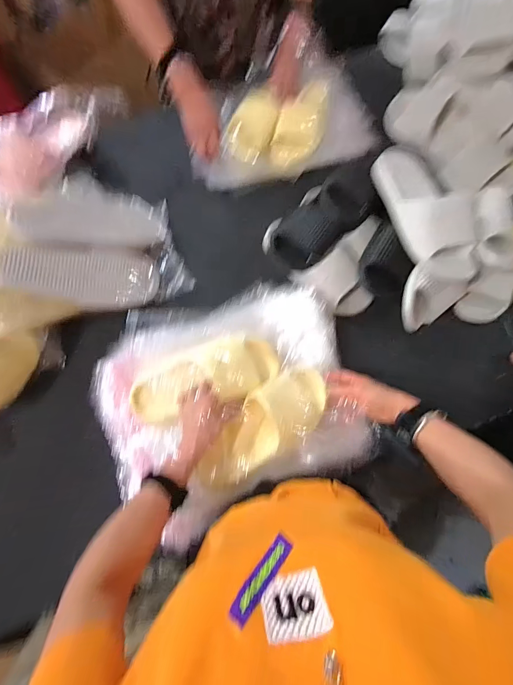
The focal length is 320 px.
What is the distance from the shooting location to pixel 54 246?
61.0 cm

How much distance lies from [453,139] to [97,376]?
3.043ft

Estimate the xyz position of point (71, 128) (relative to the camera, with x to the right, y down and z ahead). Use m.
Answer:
(-0.395, -0.458, 0.689)

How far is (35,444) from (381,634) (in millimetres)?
706

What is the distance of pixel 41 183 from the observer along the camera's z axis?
0.67 meters

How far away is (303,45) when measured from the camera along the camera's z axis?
75.0cm

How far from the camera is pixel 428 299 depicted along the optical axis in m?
0.61

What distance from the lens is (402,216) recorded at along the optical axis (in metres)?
0.57

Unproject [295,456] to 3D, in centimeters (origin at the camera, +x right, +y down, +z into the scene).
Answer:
(6.5, 19.0, 53.6)

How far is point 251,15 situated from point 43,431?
3.328ft

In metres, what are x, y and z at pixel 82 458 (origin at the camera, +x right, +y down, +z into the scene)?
(-0.399, 0.265, 0.737)

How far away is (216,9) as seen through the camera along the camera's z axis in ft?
2.25

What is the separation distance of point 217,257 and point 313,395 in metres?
0.37

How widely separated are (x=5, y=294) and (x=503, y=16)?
3.760ft

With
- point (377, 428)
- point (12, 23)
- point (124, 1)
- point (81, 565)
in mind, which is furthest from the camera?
point (12, 23)

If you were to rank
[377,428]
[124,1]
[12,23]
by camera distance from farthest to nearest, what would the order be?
[12,23] → [124,1] → [377,428]

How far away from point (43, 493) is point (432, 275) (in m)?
0.90

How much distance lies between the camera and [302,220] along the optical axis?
635 mm

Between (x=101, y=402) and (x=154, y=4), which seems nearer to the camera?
(x=101, y=402)

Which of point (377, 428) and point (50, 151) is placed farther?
point (50, 151)

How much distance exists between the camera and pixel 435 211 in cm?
53.8

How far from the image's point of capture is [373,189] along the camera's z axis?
25.17 inches

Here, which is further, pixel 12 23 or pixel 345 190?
pixel 12 23
